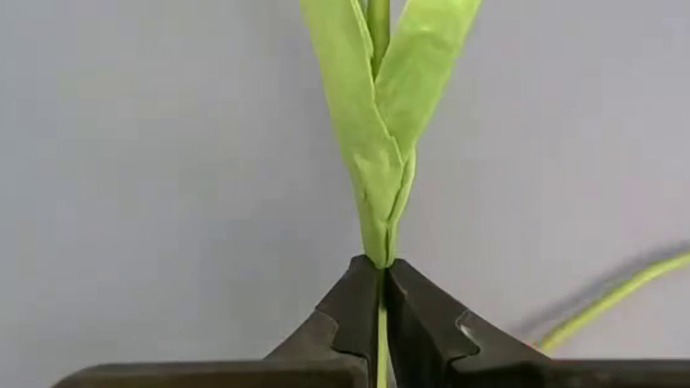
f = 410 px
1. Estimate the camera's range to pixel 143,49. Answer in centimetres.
12.6
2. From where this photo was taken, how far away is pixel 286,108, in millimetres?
140
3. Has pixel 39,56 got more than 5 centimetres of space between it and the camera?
Yes
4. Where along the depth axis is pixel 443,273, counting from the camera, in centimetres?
16.4
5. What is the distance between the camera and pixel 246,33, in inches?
5.3
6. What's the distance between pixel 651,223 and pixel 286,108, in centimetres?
17.8
